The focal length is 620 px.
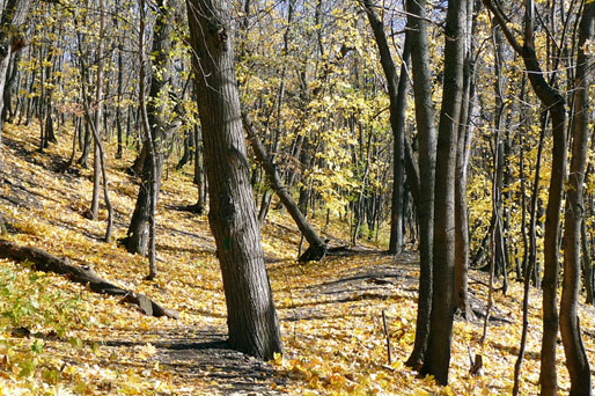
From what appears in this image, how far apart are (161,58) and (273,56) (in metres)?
4.74

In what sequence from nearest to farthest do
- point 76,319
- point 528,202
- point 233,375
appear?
point 233,375 < point 76,319 < point 528,202

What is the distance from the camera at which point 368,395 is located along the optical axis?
239 inches

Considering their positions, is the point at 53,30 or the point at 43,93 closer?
the point at 53,30

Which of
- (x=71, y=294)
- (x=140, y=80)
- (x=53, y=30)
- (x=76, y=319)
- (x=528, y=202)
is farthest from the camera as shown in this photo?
(x=528, y=202)

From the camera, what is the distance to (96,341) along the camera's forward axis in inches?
255

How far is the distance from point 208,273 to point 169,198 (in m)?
9.56

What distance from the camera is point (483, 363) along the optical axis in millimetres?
8613

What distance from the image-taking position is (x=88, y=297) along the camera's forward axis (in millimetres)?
8788

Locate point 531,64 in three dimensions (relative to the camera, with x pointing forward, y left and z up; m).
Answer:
(5.50, -2.02, 1.16)

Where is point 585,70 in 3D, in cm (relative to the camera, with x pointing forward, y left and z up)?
(636, -286, 128)

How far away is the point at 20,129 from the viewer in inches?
952

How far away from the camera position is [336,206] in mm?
20007

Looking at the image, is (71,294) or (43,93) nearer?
(71,294)

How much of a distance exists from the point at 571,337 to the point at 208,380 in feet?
12.2

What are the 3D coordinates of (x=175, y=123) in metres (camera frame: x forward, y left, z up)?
(13.60, 2.72, 1.66)

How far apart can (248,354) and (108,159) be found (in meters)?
21.6

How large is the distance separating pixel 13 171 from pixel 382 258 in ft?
33.6

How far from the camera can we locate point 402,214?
18.6m

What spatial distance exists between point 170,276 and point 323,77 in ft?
25.8

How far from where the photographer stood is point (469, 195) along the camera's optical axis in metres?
22.5

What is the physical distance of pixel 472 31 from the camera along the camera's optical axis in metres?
10.4

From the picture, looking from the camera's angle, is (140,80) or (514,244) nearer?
(140,80)
